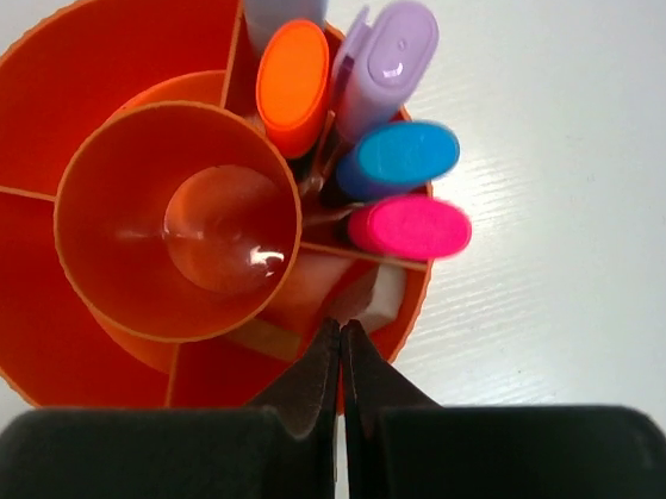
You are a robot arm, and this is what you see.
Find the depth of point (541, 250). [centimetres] approximately 25.1 centimeters
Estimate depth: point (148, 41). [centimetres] approximately 16.9 centimeters
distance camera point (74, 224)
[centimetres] approximately 12.6 centimeters
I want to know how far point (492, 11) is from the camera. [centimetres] approximately 24.5 centimeters
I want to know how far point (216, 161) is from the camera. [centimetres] approximately 18.1 centimeters
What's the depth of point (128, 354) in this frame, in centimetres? approximately 19.2 centimeters
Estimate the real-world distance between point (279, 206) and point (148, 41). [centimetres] approximately 7.5 centimeters
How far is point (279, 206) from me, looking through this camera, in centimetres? approximately 18.9 centimeters
